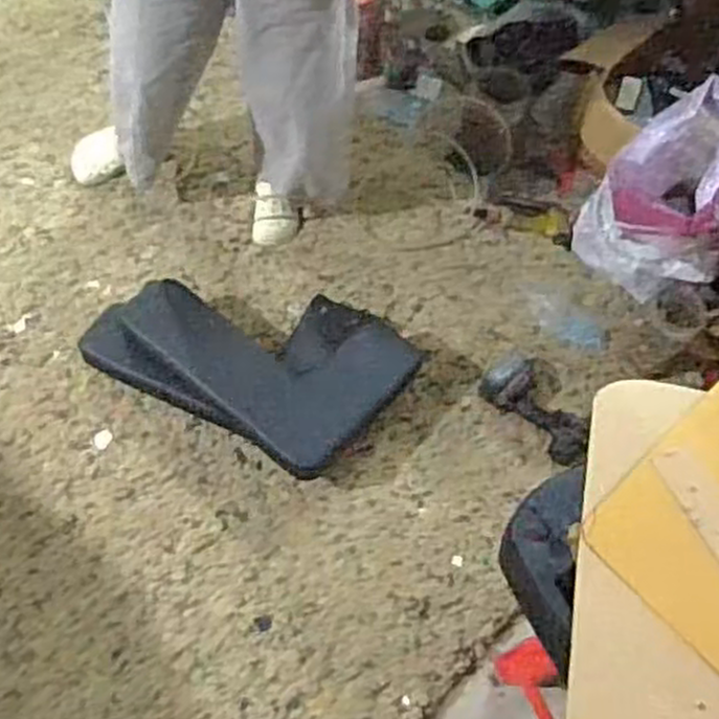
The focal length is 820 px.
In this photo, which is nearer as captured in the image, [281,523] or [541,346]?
[281,523]

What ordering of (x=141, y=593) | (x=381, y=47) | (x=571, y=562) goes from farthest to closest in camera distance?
(x=381, y=47) > (x=141, y=593) > (x=571, y=562)

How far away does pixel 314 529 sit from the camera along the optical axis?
1613 millimetres

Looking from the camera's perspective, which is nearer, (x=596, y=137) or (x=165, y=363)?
(x=165, y=363)

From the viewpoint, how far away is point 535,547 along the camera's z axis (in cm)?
107.3

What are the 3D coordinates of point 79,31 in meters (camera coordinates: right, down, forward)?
(-0.740, -0.863, 2.178)

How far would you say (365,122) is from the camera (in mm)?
1994

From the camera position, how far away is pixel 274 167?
1.818 metres

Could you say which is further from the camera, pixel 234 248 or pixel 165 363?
pixel 234 248

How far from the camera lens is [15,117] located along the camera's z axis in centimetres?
207.0

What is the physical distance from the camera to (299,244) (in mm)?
1949

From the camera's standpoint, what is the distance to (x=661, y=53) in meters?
1.938

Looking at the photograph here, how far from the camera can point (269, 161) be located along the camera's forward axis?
182.1 centimetres

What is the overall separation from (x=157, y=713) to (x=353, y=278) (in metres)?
0.997

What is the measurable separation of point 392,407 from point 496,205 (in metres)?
0.615

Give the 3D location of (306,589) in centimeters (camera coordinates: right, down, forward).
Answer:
(-10.0, 43.3, 153.5)

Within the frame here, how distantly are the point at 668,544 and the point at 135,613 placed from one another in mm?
958

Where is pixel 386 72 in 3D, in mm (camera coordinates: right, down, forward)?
(73, -767, 2217)

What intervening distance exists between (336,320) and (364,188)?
35.9 centimetres

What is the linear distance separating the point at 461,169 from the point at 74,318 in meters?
1.019

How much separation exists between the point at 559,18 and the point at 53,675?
6.015 ft

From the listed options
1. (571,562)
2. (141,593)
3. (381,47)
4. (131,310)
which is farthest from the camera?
(381,47)

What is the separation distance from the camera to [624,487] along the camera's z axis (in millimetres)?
1116
